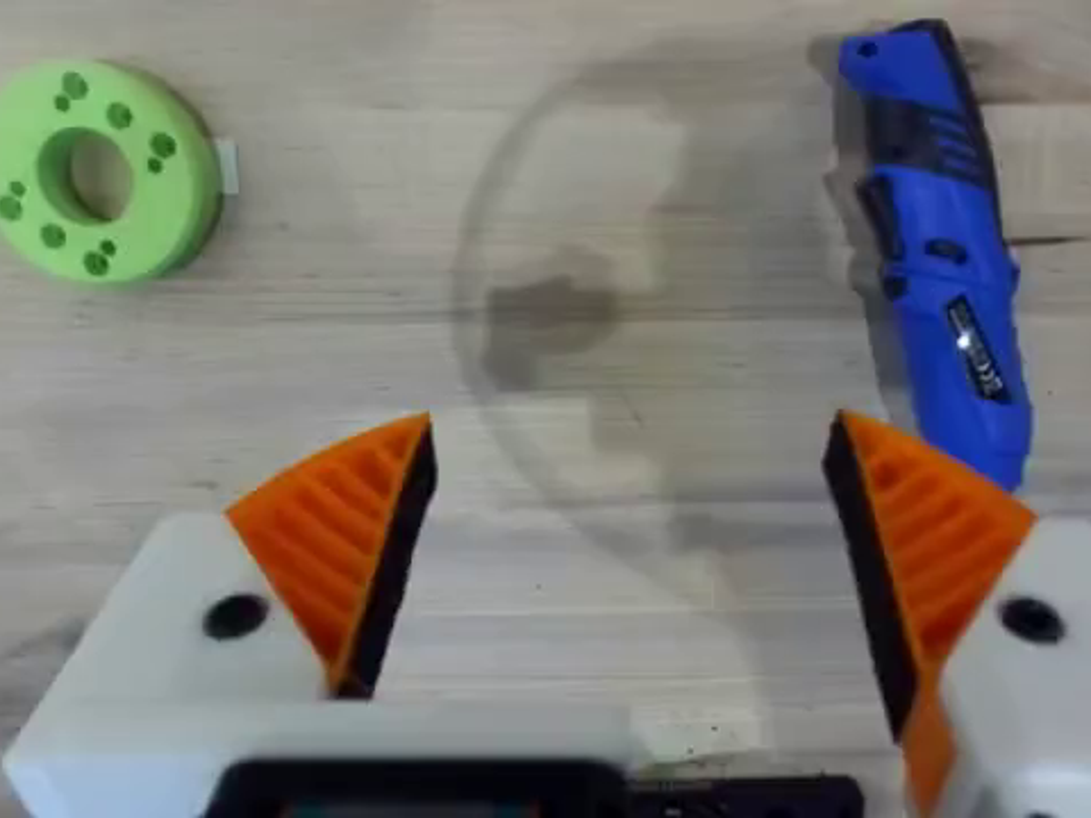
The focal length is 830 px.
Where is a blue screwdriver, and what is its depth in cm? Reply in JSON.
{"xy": [933, 273], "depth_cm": 33.3}
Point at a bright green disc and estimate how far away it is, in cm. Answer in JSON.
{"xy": [94, 169], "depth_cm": 35.0}
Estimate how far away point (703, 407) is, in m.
0.39
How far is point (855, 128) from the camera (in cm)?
35.5
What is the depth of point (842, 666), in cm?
42.2
